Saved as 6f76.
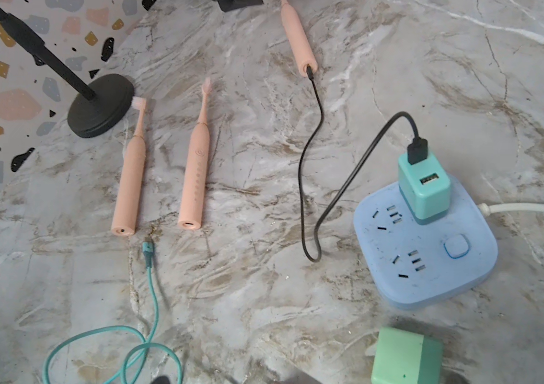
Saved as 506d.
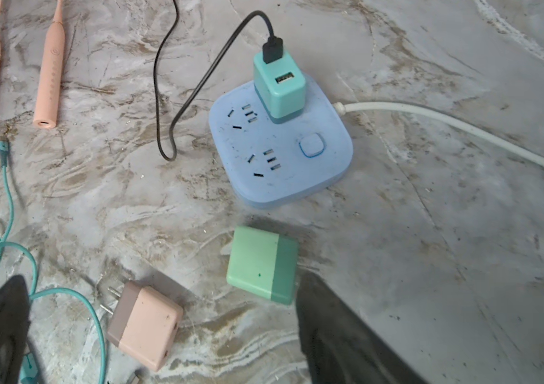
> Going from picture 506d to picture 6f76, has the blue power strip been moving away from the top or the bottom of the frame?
The top
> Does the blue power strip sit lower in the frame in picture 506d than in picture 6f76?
No
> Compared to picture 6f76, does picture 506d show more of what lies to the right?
Yes
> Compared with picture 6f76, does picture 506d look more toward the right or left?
Right
